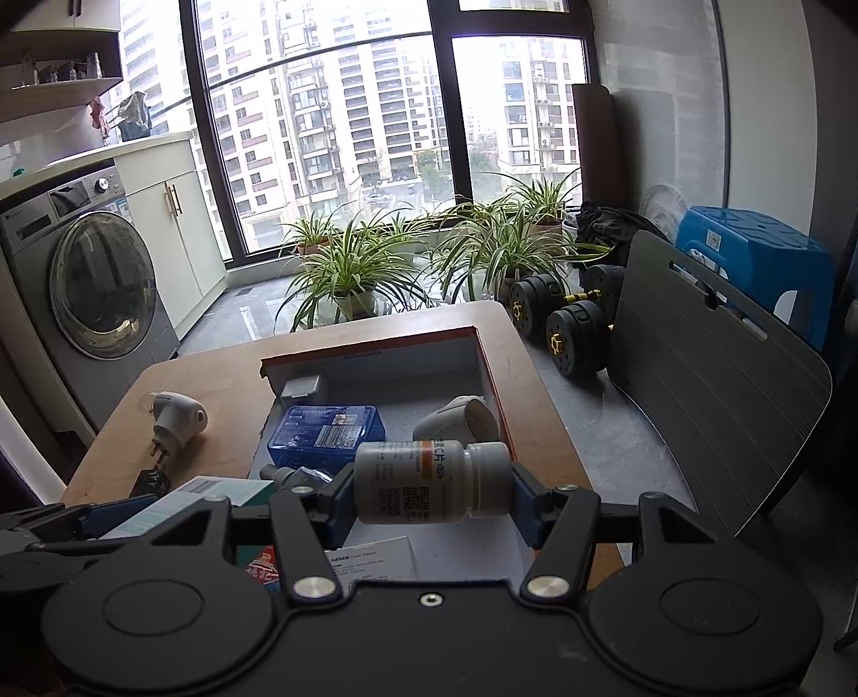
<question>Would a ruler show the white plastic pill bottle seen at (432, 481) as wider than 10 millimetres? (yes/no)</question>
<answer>yes</answer>
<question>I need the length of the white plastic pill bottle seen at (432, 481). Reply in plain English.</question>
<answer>Approximately 47 millimetres.</answer>
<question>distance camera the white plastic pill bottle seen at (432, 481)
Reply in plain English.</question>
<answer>Roughly 114 millimetres from the viewpoint.</answer>
